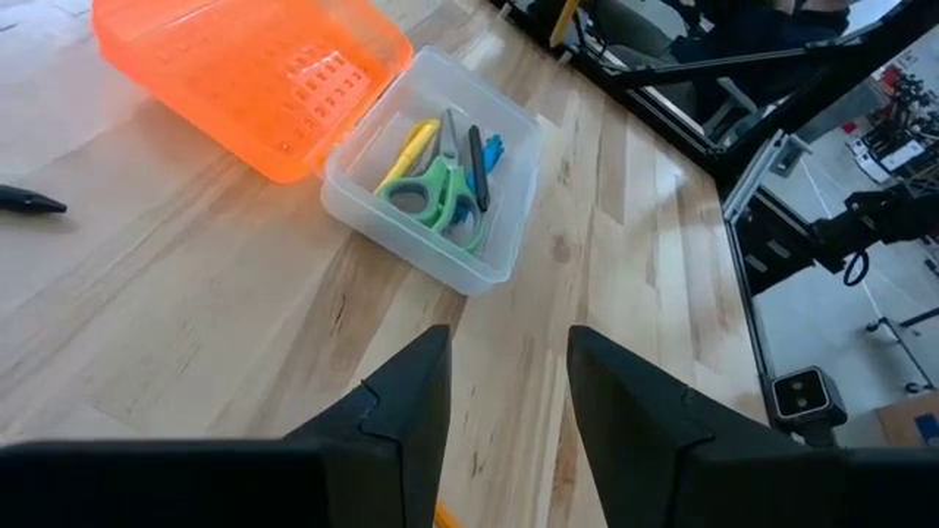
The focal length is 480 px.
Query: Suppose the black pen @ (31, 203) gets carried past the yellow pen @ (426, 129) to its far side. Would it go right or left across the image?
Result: right
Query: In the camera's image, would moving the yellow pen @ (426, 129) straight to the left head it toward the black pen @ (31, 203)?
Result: yes
